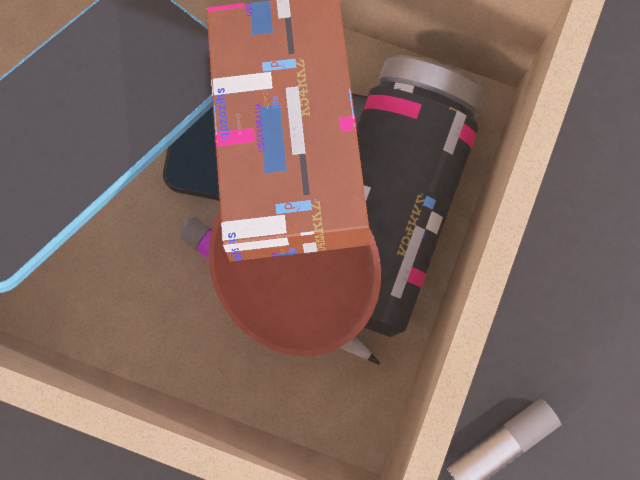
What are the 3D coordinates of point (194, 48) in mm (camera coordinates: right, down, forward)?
(-59, -90, 481)

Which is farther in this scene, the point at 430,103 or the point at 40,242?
the point at 430,103

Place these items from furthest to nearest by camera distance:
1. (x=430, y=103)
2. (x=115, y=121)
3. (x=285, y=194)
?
(x=430, y=103), (x=115, y=121), (x=285, y=194)

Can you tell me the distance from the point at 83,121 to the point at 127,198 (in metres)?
0.138

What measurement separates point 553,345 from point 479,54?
168mm

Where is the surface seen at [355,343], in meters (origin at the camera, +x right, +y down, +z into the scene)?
(0.020, 0.057, 0.567)

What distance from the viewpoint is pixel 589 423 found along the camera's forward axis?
571 millimetres

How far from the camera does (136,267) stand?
58.8 cm

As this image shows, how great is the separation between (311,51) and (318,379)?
203 millimetres

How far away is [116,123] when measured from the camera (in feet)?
1.510

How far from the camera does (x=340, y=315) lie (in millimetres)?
510

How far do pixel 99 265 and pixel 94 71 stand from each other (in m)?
0.152

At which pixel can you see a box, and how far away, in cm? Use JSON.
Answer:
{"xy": [285, 129], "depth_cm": 44.0}

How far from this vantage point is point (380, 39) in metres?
0.599

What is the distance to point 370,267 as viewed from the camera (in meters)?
0.494

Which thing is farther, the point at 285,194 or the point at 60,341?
the point at 60,341

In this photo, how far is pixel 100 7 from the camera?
485 millimetres

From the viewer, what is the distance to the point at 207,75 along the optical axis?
0.476 m
